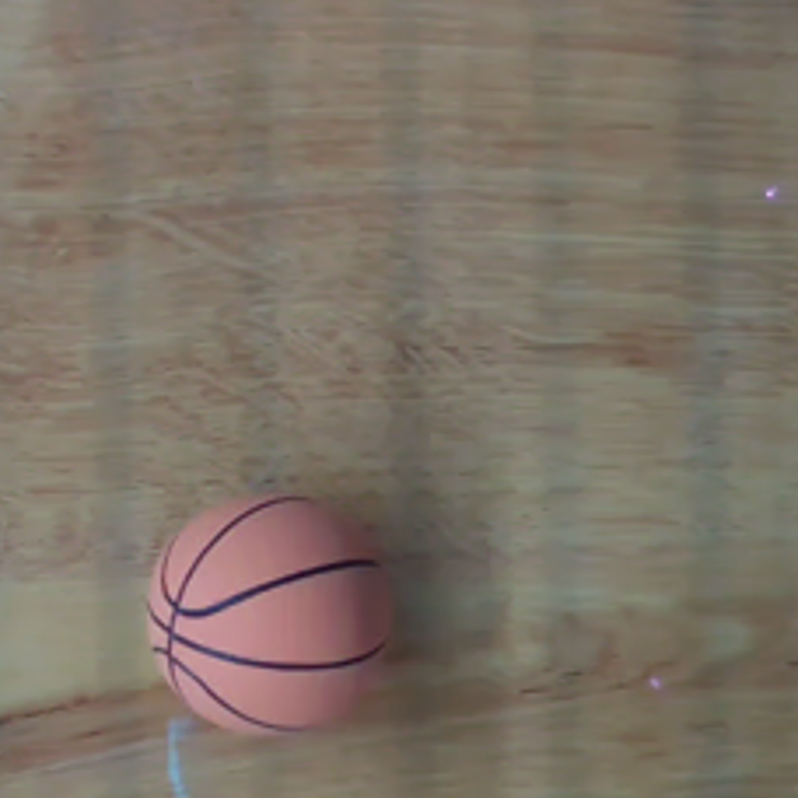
the basketball distance from viewpoint	0.366m
estimated width of the basketball	0.058m
